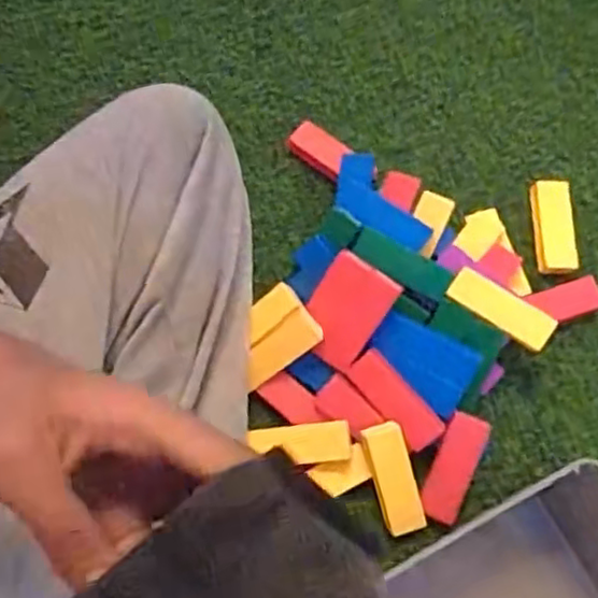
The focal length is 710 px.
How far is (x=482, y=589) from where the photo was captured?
590 millimetres

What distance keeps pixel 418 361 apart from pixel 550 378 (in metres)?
0.13

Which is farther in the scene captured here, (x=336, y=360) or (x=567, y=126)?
(x=567, y=126)

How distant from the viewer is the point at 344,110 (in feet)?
2.35

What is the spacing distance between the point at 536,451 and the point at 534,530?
0.07 metres

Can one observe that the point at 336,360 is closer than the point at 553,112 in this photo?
Yes

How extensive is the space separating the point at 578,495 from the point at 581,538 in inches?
1.28

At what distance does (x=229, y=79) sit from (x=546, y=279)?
14.44 inches

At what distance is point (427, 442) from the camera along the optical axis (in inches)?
23.04

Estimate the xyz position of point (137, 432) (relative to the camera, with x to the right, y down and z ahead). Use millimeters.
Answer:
(-59, 47, 249)

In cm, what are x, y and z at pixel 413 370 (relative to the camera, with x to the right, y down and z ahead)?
(9.4, 6.0, 61.1)

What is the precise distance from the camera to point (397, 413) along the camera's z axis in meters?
0.59

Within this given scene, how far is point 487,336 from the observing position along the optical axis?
60.1 centimetres

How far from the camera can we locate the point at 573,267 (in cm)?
66.5

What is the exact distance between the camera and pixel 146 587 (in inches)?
8.74

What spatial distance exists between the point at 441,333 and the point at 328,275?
107 millimetres

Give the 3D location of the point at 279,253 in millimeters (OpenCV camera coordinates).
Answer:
(-21, -44, 663)

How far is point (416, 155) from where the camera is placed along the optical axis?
0.71m

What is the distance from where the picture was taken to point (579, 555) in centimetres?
58.3

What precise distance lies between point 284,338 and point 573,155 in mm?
352
